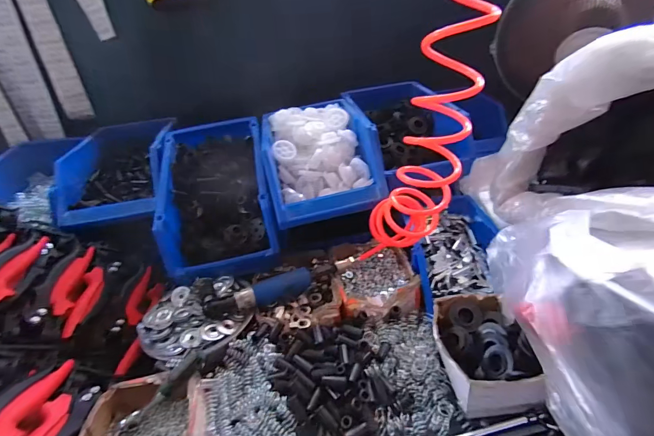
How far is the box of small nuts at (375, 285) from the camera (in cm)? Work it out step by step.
Opposite edges: (337, 280), (420, 280)
Real size ~ 14.7 cm
Apparent size = 420 - 337 = 83 px
Focal length ~ 350 px
Distance from the camera = focal length * real size / apparent size = 350 * 14.7 / 83 = 62.0 cm
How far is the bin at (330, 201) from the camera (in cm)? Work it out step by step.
Opposite edges: (265, 176), (380, 150)
Real size ~ 22.9 cm
Apparent size = sqrt((380 - 265)**2 + (176 - 150)**2) = 118 px
Distance from the camera = focal length * real size / apparent size = 350 * 22.9 / 118 = 67.9 cm
